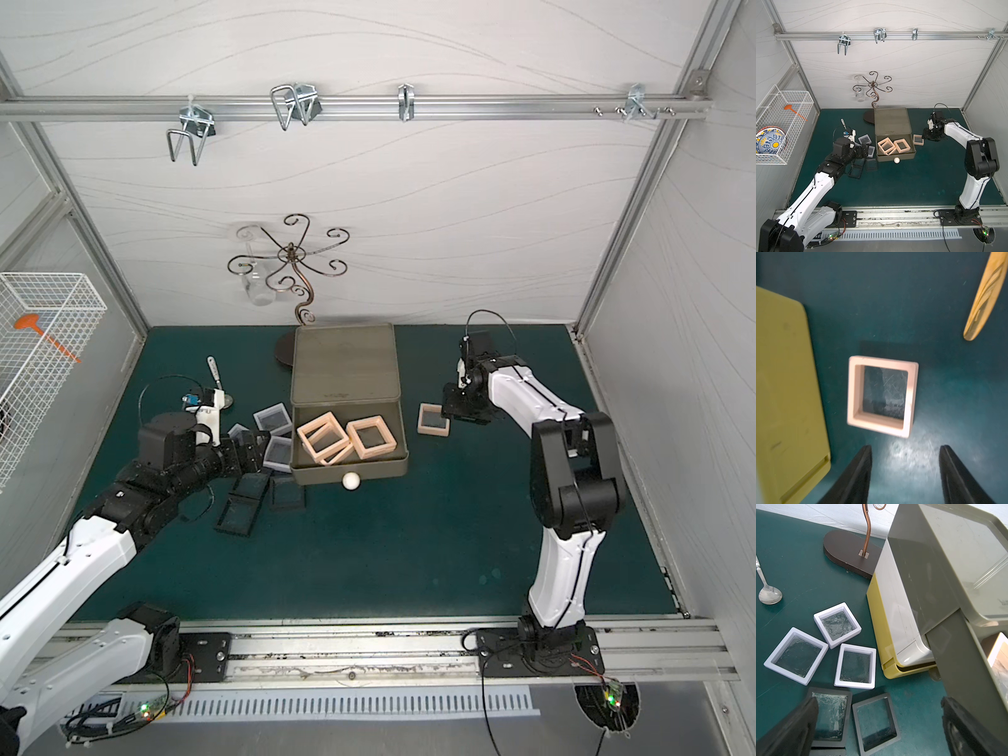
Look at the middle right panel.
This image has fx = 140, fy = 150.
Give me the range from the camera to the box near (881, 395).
Approximately 16.3 centimetres
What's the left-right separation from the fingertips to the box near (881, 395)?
2.5 centimetres left
